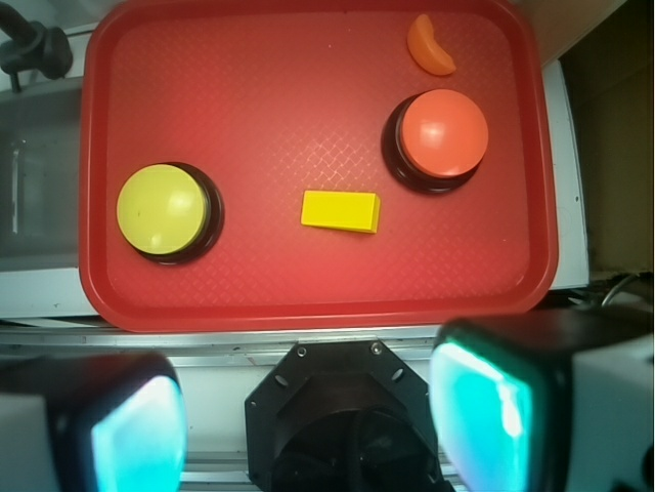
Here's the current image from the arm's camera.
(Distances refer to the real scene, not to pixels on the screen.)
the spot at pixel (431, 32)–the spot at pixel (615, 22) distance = 16 centimetres
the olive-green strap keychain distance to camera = No olive-green strap keychain in view
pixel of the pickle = No pickle in view
